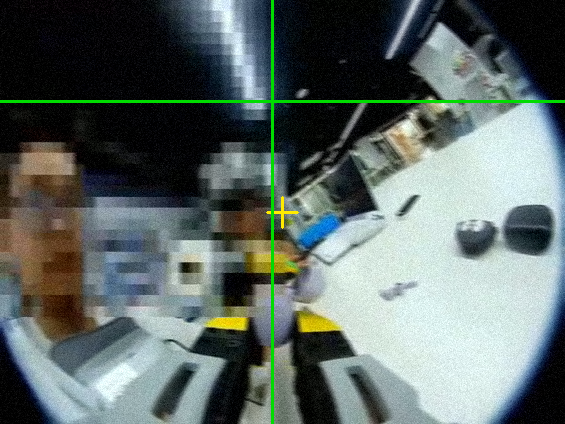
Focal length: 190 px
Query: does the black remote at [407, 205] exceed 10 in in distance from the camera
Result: yes
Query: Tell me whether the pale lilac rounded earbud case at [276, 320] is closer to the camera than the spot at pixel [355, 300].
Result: yes
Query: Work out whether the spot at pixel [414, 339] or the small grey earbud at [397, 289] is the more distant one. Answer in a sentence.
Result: Ranking the spot at pixel [414, 339] and the small grey earbud at [397, 289] by depth, the farther comes out as the small grey earbud at [397, 289].
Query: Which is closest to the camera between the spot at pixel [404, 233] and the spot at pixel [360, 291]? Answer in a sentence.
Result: Comparing the spot at pixel [404, 233] and the spot at pixel [360, 291], the smaller distance from the camera belongs to the spot at pixel [360, 291].
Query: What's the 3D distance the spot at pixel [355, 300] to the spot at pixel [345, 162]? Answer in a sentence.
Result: The spot at pixel [355, 300] and the spot at pixel [345, 162] sit about 21.5 in from each other.
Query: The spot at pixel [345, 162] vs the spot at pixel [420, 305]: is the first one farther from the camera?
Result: yes
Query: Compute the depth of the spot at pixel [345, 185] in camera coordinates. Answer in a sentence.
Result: The picture puts the spot at pixel [345, 185] at a depth of 29.4 in.
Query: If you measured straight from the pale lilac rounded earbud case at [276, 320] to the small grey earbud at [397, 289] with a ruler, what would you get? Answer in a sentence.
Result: Measured point to point, the pale lilac rounded earbud case at [276, 320] and the small grey earbud at [397, 289] are 8.7 in apart.
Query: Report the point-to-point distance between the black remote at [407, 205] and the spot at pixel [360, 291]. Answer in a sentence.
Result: The Euclidean distance from the black remote at [407, 205] to the spot at pixel [360, 291] measures 13.3 in.
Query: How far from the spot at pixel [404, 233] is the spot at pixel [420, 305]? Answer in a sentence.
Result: The estimated distance from the spot at pixel [404, 233] to the spot at pixel [420, 305] is 9.8 in.
